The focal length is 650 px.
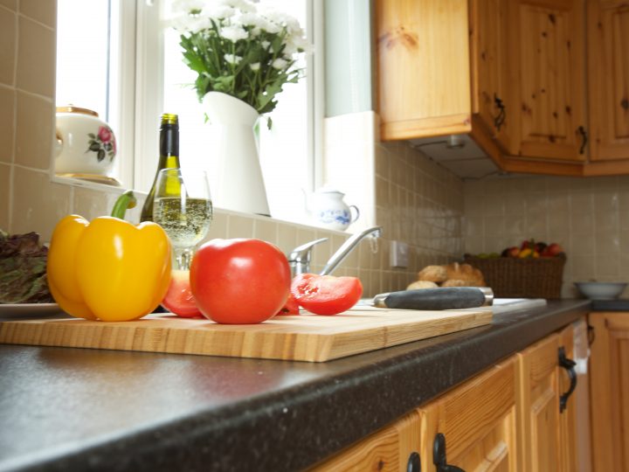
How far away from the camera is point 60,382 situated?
35 centimetres

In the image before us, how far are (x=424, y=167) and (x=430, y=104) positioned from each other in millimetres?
507

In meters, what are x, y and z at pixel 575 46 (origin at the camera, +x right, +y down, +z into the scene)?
(1.02, -0.74, 2.55)

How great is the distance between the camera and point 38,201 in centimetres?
92

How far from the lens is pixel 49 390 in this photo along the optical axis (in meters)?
0.33

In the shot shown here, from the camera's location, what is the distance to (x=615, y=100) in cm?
254

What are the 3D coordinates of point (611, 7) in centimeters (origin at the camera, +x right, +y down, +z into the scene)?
(116, -89, 254)

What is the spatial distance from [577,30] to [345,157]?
3.98ft

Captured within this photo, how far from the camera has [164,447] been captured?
230 millimetres

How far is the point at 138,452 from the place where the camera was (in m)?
0.22

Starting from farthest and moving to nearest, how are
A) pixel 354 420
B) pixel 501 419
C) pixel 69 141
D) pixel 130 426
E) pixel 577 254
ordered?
pixel 577 254
pixel 69 141
pixel 501 419
pixel 354 420
pixel 130 426

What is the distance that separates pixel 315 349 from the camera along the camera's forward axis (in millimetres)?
434

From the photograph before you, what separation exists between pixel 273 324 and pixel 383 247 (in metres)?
1.52

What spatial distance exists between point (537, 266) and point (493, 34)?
2.92 ft

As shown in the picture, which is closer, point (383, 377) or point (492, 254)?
point (383, 377)

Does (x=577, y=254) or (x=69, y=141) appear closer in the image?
(x=69, y=141)

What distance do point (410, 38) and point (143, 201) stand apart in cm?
123

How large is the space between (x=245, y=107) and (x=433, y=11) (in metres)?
0.84

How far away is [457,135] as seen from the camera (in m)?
2.02

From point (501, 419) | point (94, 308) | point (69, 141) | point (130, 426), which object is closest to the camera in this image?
point (130, 426)

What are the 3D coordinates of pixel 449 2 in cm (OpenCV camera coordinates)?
(41, -72, 199)

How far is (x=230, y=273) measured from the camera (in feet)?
1.92

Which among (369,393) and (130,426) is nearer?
(130,426)
